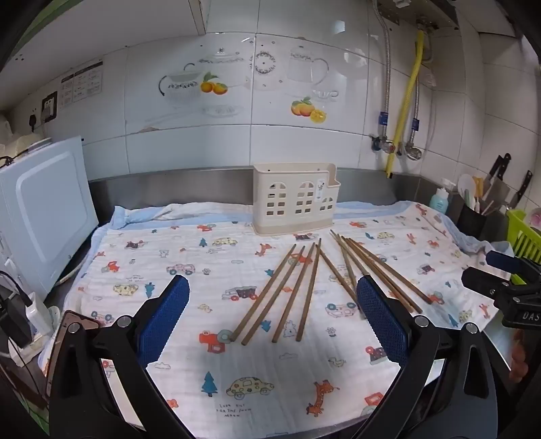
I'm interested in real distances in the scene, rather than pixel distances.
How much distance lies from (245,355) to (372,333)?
0.572 feet

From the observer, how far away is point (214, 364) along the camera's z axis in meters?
0.193

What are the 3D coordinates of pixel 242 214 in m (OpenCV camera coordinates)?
(-0.075, -0.010, 0.516)

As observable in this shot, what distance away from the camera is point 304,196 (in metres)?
0.425

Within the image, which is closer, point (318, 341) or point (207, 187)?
point (318, 341)

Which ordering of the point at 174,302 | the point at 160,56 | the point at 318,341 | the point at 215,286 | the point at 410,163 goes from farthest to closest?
the point at 410,163 → the point at 160,56 → the point at 215,286 → the point at 318,341 → the point at 174,302

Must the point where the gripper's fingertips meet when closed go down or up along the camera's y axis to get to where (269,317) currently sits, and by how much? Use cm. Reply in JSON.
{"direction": "down", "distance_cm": 10.3}

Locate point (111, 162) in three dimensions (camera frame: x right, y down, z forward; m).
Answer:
(-0.436, -0.150, 0.423)

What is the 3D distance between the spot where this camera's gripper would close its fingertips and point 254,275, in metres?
0.218

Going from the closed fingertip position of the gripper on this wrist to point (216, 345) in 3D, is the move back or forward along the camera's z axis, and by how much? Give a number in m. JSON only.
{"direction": "forward", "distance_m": 0.087}

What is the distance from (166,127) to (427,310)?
26.41 inches

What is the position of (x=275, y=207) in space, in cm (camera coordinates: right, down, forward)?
(0.5, -2.1, 42.3)

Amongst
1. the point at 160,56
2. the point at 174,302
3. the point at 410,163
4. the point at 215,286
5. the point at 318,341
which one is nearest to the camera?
the point at 174,302

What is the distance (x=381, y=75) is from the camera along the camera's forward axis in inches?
18.15

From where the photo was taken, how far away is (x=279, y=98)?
0.457m

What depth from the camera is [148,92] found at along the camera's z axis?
0.370m

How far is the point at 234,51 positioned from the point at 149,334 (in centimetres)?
54.5

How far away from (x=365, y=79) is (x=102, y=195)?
0.814 metres

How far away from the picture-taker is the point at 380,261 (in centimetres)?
37.5

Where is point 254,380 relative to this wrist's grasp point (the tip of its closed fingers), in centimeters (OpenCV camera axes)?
(-2.1, 14.7, 5.0)

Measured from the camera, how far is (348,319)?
0.858ft

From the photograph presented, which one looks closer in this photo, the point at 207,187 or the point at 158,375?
the point at 158,375

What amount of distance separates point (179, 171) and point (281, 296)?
14.76 inches

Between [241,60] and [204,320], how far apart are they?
538 mm

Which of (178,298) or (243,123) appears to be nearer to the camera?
(178,298)

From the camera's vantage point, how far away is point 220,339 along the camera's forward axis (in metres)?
0.225

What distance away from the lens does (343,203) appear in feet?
1.972
